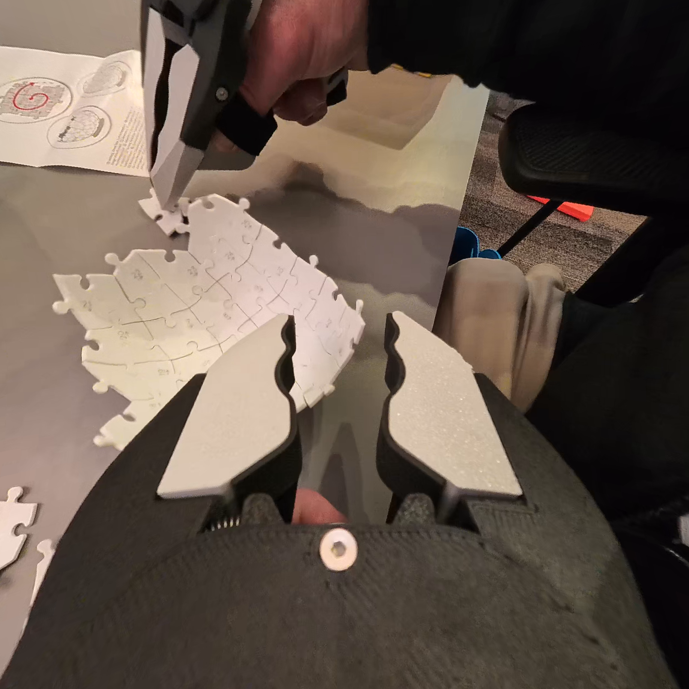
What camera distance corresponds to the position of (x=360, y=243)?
22.7 centimetres

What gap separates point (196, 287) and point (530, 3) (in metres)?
0.23

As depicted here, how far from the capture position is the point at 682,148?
0.18 m

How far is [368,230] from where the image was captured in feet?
0.77

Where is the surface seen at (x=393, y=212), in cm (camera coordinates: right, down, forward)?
(3.9, -10.6, 24.2)

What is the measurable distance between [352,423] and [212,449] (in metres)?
0.12

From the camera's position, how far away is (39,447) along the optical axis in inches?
6.27

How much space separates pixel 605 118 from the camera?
18.4 centimetres

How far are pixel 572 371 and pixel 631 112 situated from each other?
0.504ft

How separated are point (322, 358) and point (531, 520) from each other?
0.362 ft

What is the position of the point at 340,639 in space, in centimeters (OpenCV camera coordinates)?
(-0.1, 3.9, 4.1)

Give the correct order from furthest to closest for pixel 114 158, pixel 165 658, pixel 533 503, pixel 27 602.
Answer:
pixel 114 158 > pixel 27 602 > pixel 533 503 > pixel 165 658

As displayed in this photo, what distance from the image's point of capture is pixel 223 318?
0.18m

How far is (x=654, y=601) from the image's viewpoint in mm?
111

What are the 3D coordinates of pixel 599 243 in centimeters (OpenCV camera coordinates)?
(101.2, -40.4, 120.9)

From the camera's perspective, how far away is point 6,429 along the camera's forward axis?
0.16m

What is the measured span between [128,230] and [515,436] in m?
0.26

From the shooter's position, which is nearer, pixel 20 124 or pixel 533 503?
pixel 533 503

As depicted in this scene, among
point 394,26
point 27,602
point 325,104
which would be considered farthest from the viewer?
point 325,104

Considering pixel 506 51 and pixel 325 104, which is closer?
pixel 506 51

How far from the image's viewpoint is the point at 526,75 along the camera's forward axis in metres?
0.17

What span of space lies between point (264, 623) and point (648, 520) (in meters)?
0.15

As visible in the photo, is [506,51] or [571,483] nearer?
[571,483]
